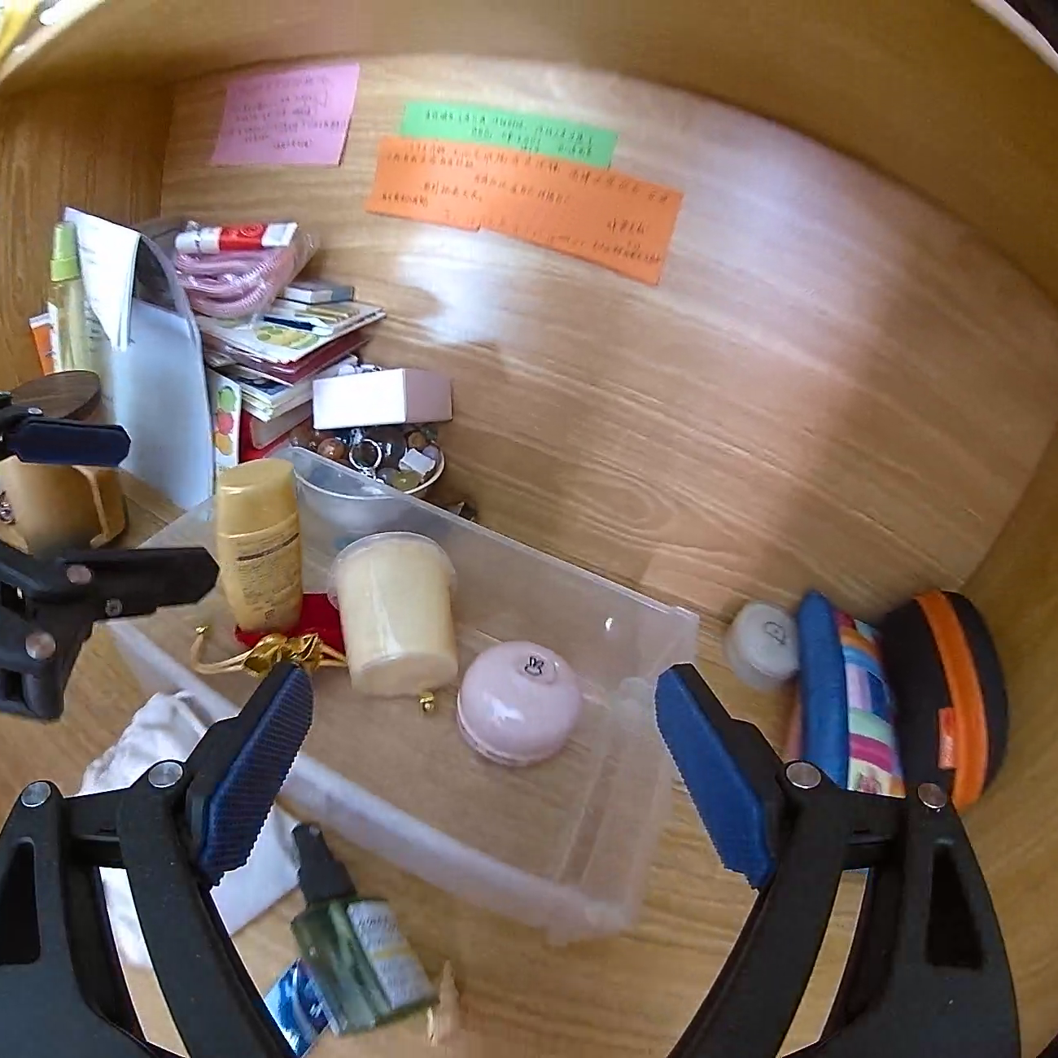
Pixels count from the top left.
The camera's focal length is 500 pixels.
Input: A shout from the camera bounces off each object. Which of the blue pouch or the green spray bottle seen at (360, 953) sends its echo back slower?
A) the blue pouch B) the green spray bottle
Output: A
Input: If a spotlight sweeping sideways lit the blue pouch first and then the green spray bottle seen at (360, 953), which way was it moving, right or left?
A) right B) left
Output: B
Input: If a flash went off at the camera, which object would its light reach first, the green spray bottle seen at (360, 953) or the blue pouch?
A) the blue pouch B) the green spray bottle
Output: B
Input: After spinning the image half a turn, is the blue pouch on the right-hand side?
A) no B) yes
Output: A
